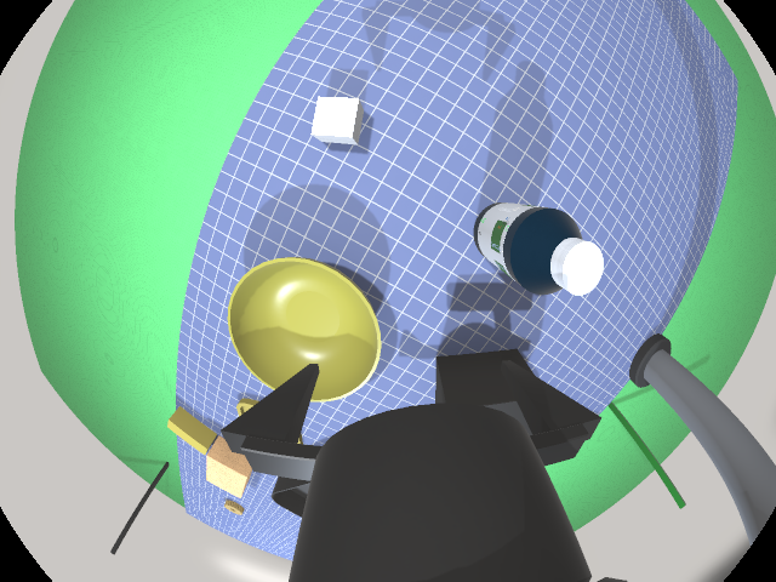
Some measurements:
how much do i slide the jaws over and up or down so they're lined up on the block at (337, 120)
(Unit: inches)
=> Correction is 2.0 inches left and 5.3 inches up.
Does the bowl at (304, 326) appear on the right-hand side relative to the gripper?
=> No
What is the two-direction offset between the gripper axis and the block at (192, 431) in inches?
=> It needs 13.2 inches left and 10.2 inches down.
tool tip to the bottle, distance please
(Unit: inches)
=> 3.9 inches, roughly.
How should I move — left/right, up/down — so the gripper aims at the box at (227, 468) in inches?
=> The offset is 10.6 inches left and 12.1 inches down.
